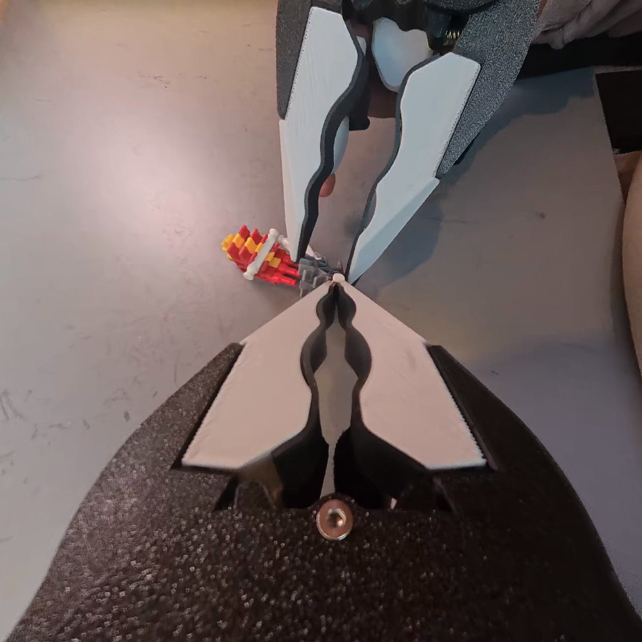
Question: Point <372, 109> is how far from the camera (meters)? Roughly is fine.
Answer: 0.18 meters

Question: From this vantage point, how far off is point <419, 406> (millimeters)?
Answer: 75 millimeters

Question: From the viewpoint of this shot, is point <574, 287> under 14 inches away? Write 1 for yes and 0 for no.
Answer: 1

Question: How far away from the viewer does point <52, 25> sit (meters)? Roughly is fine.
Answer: 0.34 meters

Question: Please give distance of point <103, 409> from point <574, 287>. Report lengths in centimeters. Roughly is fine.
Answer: 26 centimeters

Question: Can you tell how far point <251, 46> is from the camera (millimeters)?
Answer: 288 millimeters

